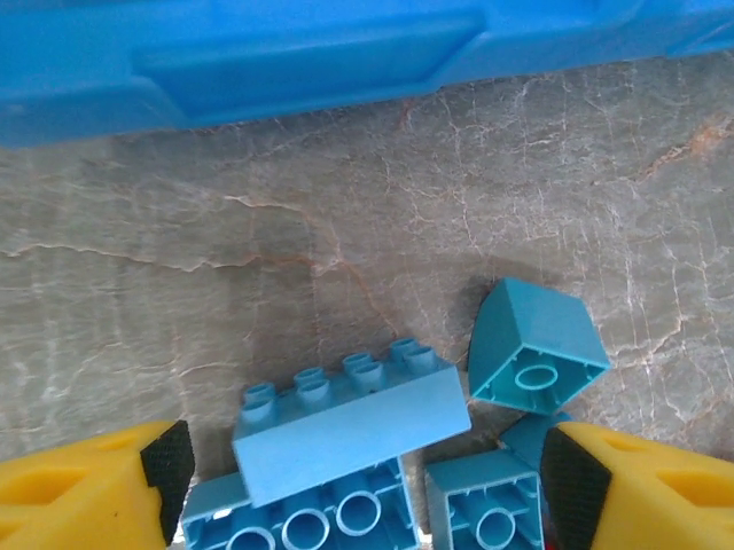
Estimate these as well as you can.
1. A curtain drawn sideways across the camera's view hides the small teal brick at pixel (538, 345) sooner than the long teal brick at pixel (350, 418). Was it drawn from the right or left?
(A) left
(B) right
B
2. To bring the small teal brick at pixel (538, 345) to the middle of the view, should the viewport pan right or left?
(A) right
(B) left
A
